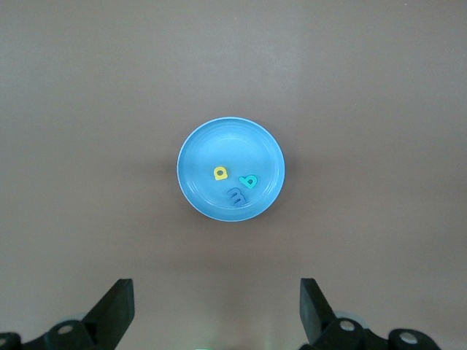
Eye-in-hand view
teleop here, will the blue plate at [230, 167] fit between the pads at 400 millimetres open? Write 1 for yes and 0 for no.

1

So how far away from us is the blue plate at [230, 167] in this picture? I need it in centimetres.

53.7 centimetres or so.

